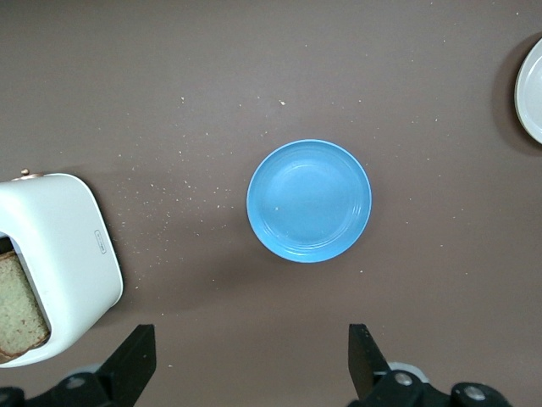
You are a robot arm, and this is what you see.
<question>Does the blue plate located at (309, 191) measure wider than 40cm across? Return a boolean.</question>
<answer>False</answer>
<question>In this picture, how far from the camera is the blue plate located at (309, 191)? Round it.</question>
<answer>About 53cm from the camera.</answer>
